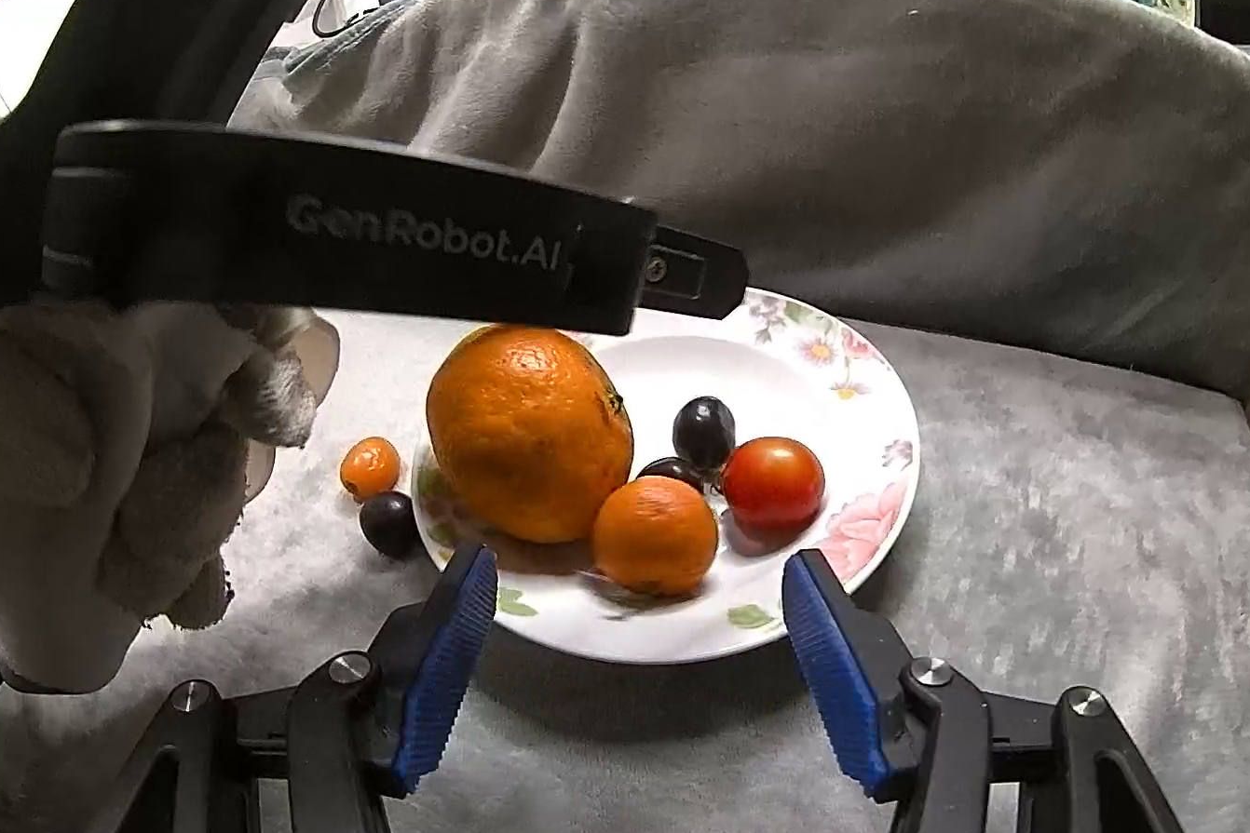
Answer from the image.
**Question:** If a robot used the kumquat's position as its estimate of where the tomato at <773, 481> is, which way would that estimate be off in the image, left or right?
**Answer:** left

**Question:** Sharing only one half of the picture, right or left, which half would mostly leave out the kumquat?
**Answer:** right

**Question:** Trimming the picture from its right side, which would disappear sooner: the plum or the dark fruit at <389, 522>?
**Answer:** the plum

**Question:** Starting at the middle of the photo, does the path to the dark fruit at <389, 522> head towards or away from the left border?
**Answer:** towards

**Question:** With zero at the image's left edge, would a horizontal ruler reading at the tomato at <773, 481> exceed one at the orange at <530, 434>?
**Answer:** yes

